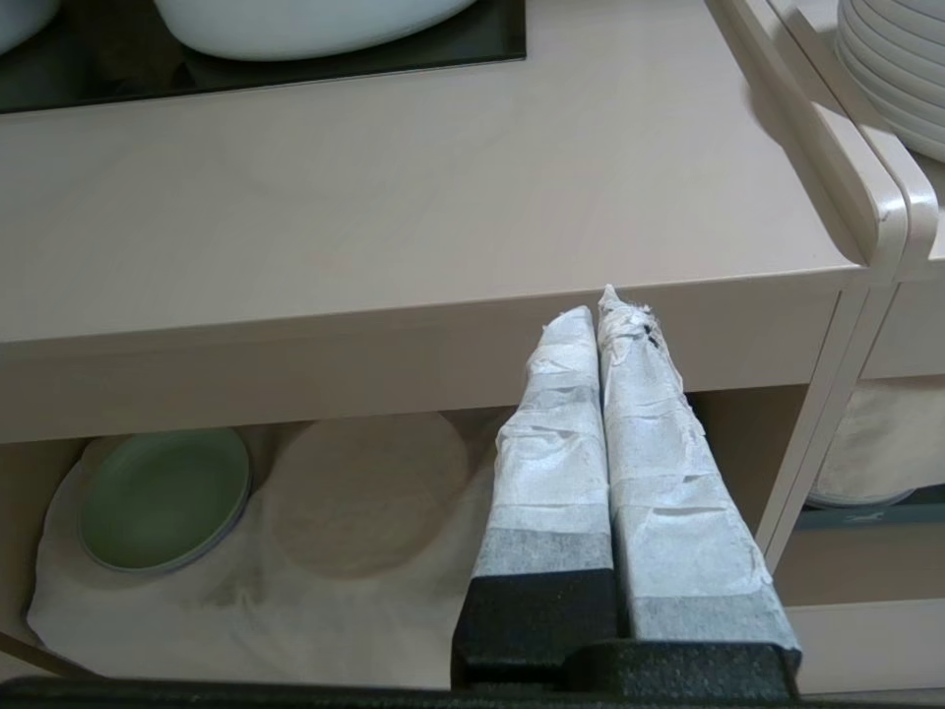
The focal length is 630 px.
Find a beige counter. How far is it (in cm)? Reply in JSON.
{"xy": [354, 217], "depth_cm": 34.0}
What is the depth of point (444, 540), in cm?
65.7
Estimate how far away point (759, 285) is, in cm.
28.6
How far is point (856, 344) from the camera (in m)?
0.33
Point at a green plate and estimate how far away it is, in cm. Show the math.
Position in the image: (162, 497)
Opposite edges: (81, 507), (249, 495)
Apparent span = sqrt((249 - 81)^2 + (507 - 495)^2) = 168 px
Actual span ≈ 19.7 cm
Distance = focal length * actual span / apparent span = 630 * 19.7 / 168 = 73.9 cm
